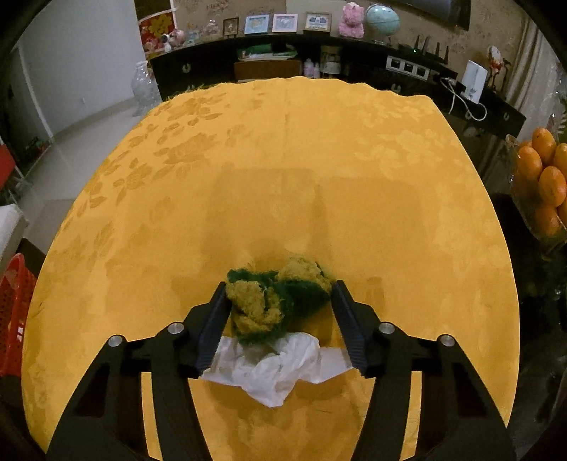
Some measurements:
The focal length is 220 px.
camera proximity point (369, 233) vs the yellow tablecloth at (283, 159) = point (369, 233)
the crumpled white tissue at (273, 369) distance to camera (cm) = 9
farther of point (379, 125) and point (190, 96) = point (190, 96)
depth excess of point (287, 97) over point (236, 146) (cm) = 8
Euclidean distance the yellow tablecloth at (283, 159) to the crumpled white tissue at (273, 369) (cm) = 18
